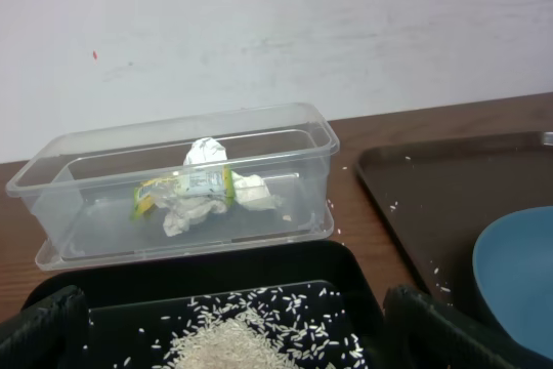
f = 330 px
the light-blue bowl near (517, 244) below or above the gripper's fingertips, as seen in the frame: above
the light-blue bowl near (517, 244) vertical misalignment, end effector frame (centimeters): 9.1 down
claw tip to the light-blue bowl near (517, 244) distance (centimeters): 29.3
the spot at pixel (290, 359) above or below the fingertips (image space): below
